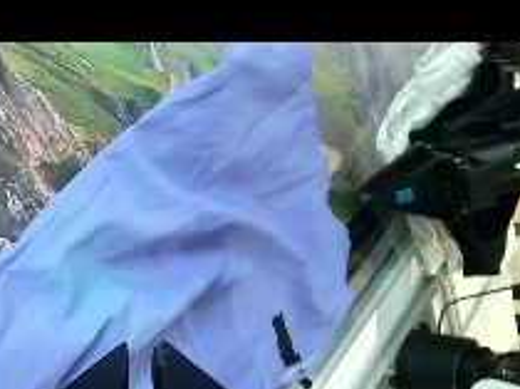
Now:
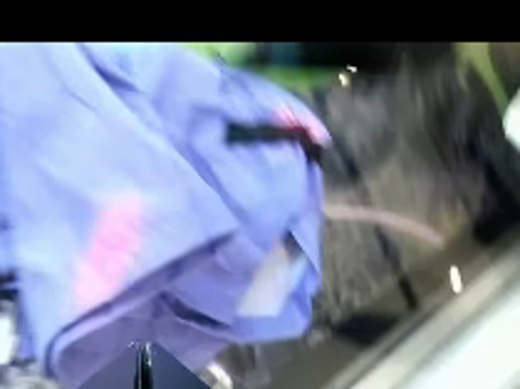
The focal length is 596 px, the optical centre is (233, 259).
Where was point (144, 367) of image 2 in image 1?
on the gripper
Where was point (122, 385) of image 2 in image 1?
on the gripper
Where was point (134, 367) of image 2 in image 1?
on the gripper
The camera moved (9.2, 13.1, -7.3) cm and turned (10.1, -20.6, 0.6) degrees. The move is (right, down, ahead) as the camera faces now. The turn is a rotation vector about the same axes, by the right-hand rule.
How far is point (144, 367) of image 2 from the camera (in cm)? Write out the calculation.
Same point in image 1: it moves with the camera, so can't triangulate
Estimated depth ≈ 14.3 cm
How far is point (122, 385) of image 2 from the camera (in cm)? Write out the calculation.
Same point in image 1: it moves with the camera, so can't triangulate
Estimated depth ≈ 13.0 cm
